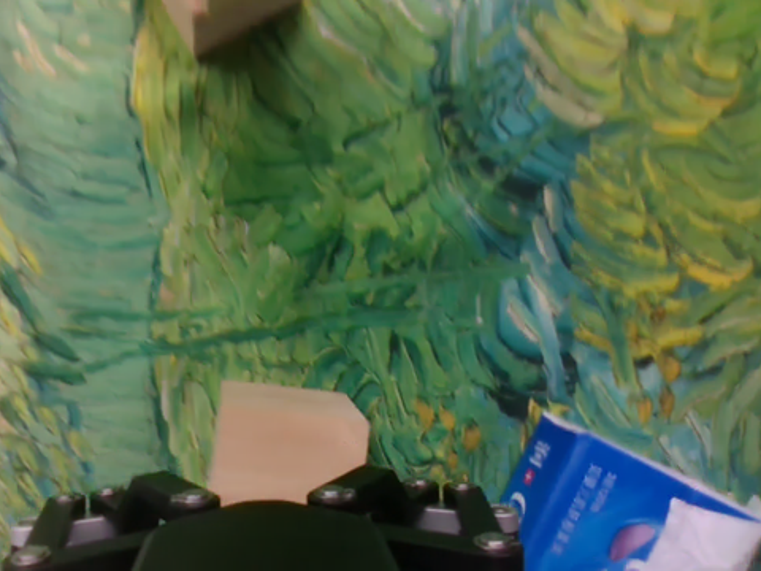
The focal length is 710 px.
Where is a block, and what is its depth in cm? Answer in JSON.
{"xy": [290, 430], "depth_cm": 28.1}
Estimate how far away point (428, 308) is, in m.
0.344
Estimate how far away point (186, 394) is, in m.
0.334
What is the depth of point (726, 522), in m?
0.307
